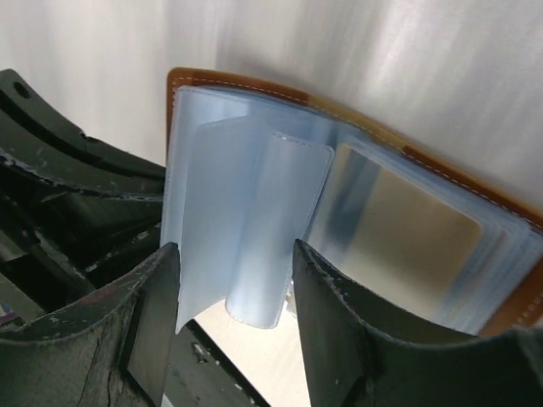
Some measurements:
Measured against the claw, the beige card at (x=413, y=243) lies right.
